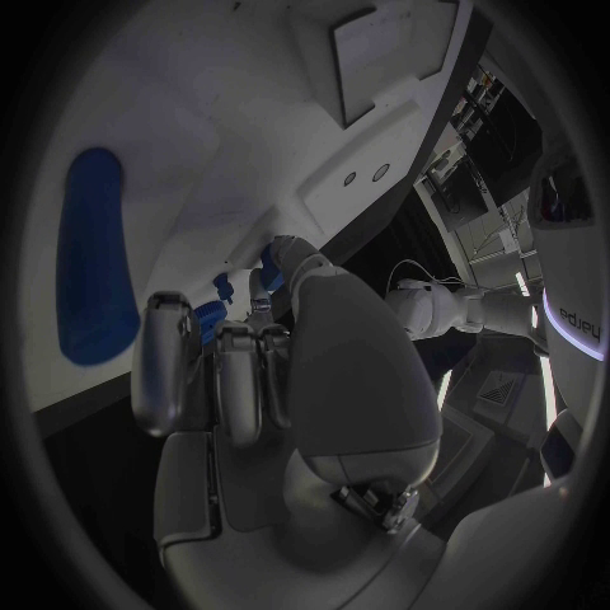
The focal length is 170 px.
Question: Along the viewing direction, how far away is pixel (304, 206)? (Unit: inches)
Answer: 5.3 inches.

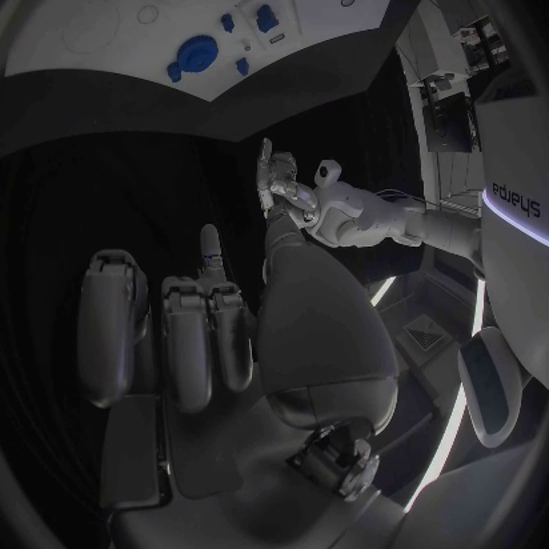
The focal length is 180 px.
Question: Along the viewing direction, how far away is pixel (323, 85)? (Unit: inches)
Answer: 16.7 inches.

